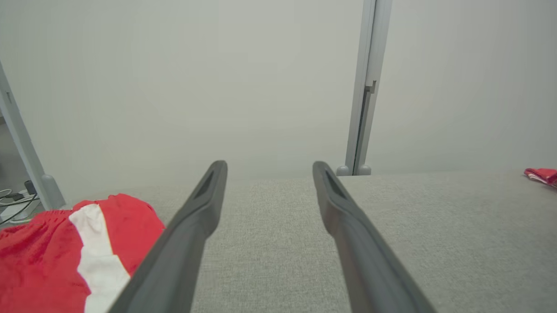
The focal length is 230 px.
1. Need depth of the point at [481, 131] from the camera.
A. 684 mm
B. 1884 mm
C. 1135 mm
A
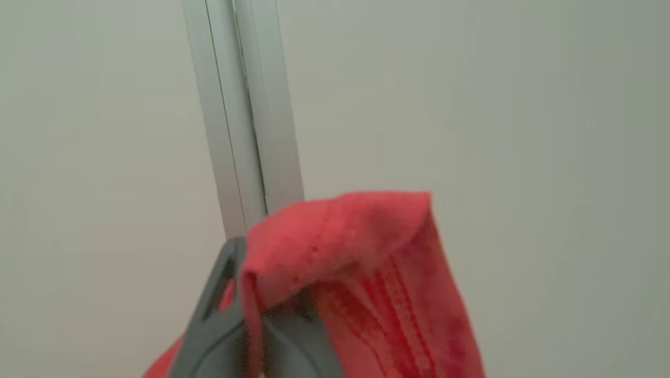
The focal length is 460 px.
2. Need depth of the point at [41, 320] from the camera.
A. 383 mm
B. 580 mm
A
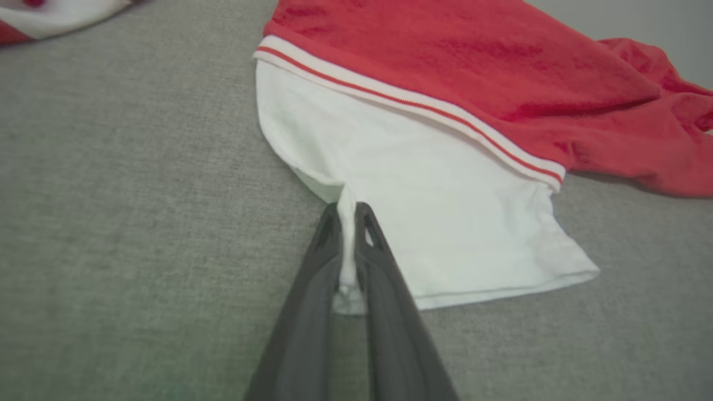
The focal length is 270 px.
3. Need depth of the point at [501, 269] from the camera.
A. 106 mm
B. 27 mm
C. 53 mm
A
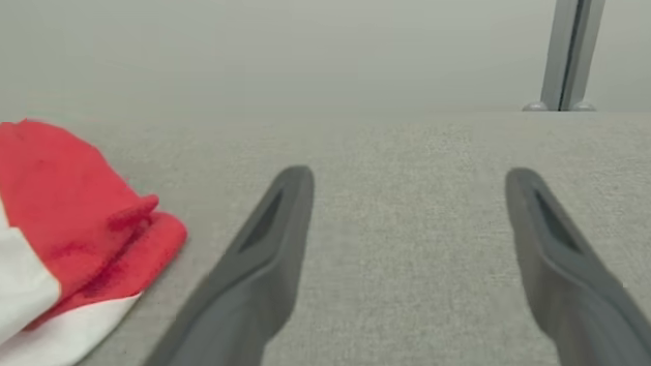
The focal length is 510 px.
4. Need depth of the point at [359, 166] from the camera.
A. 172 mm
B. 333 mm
B
